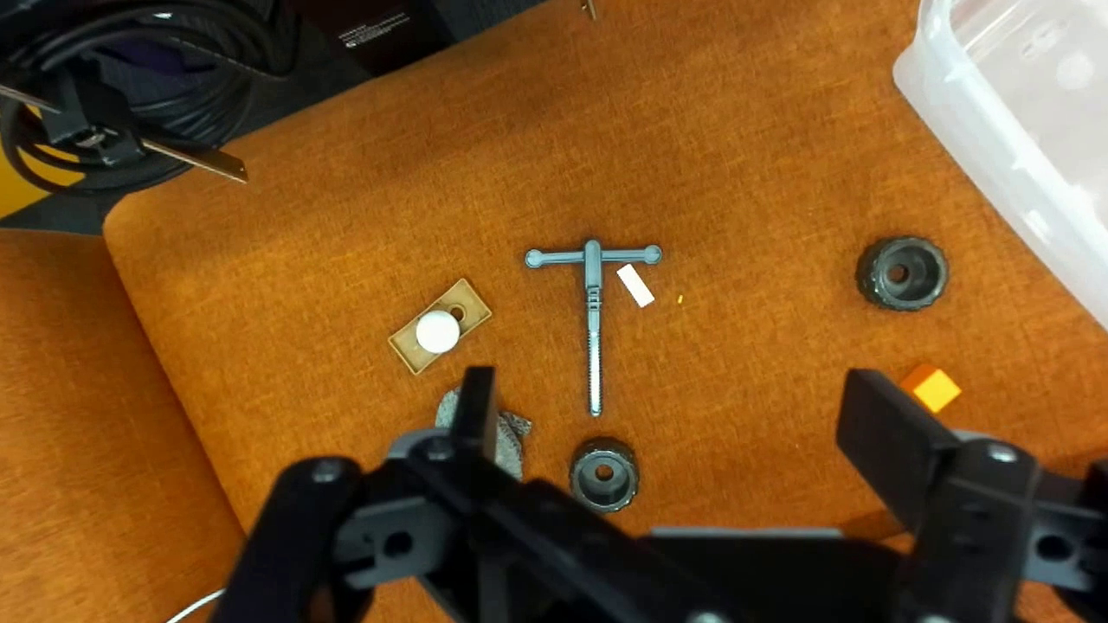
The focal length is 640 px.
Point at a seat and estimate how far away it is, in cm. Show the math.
Pixel: (754, 173)
Opposite edges: (116, 267), (1040, 263)
Span in the image = √((1040 - 116)² + (267 - 263)²) = 924 px
True span ≈ 79.4 cm
Distance = focal length × true span / span in the image = 640 × 79.4 / 924 = 55.0 cm
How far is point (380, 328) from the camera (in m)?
0.561
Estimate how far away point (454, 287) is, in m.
0.548
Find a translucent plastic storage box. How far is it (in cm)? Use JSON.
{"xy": [995, 139], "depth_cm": 39.1}
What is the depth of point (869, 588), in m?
0.085
